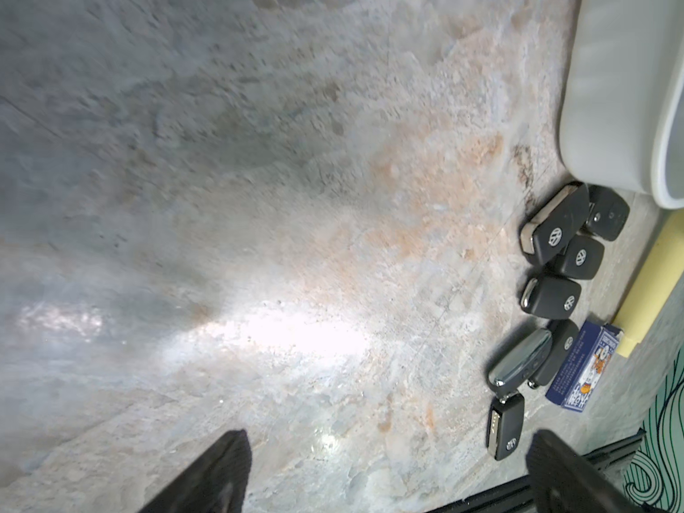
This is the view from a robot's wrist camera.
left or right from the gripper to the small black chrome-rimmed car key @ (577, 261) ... right
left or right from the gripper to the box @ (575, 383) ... right
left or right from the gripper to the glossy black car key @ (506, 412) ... right
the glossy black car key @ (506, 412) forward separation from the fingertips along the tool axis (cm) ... 12
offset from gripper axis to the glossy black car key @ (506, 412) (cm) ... right 10 / down 13
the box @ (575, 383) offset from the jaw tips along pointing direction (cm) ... 17
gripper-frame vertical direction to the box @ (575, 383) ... down
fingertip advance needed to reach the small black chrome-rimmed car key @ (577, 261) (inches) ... 6
